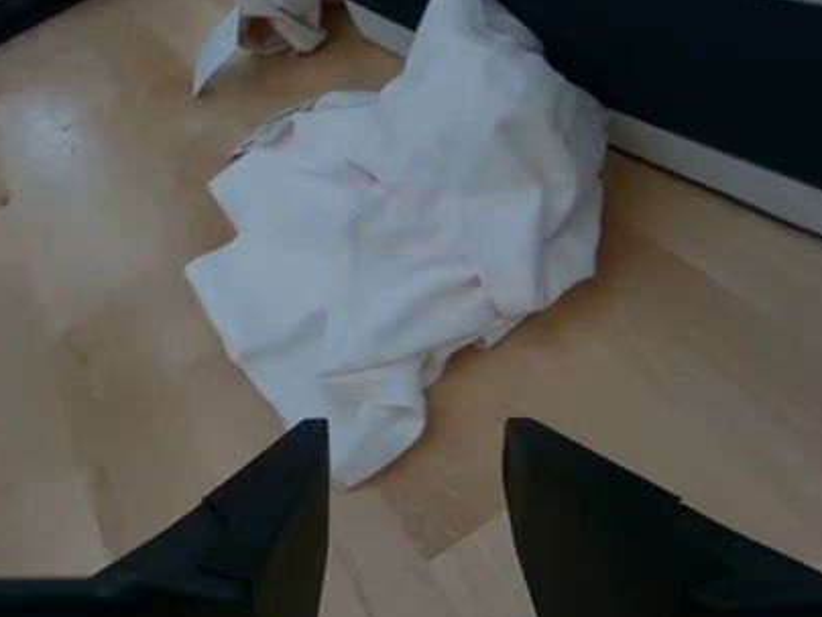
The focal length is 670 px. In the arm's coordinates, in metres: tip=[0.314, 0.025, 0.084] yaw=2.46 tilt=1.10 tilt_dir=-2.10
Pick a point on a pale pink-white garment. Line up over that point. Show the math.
Pale pink-white garment: pixel (399, 249)
Where the gripper would land: (491, 615)
Gap right in the picture ~ -0.011 m
Gap up in the picture ~ 0.103 m
Picture right, in the arm's axes = (cos(yaw), sin(yaw)) = (cos(2.46), sin(2.46)) = (-0.777, 0.630)
Picture up, in the arm's axes = (-sin(yaw), cos(yaw)) = (-0.630, -0.777)
Move = gap right * picture right + gap up * picture up = -0.011 * (-0.777, 0.630) + 0.103 * (-0.630, -0.777) = (-0.056, -0.087) m
Target = tip + move = (0.314, 0.025) + (-0.056, -0.087) = (0.258, -0.062) m
Length of the move = sqrt((-0.056)**2 + (-0.087)**2) = 0.103 m
Already lined up (within 0.02 m)? 0.103 >= 0.02, so no
